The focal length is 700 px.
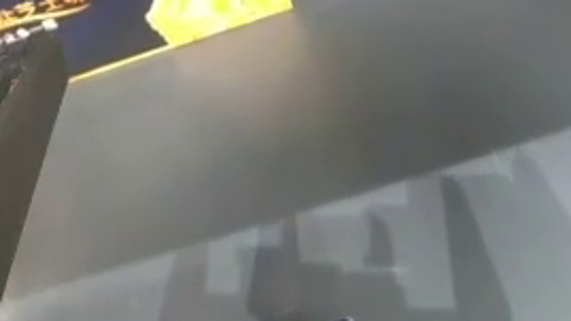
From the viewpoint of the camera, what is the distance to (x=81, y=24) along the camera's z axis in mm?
342

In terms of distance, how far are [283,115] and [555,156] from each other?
0.125 meters

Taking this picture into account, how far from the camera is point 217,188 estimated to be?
32.8 centimetres

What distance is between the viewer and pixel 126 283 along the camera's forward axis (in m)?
0.313

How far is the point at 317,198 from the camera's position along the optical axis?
31.4 centimetres

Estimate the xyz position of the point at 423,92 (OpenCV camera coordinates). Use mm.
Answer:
(65, -32, 330)

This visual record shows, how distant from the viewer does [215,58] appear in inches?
14.43

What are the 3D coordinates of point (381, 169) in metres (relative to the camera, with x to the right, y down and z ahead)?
(0.043, 0.004, 0.315)

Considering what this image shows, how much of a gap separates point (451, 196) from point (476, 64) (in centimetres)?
7.1

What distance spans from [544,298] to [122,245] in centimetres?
18.2

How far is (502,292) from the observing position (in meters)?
0.279

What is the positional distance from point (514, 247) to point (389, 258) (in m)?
0.051

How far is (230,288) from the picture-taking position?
0.991 ft

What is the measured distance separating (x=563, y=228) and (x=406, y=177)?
67 mm

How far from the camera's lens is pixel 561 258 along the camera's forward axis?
281mm

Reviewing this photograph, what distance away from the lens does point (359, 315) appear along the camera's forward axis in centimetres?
28.6

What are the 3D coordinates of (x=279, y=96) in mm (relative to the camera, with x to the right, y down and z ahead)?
(-3, -31, 346)

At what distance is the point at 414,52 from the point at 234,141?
0.324 ft
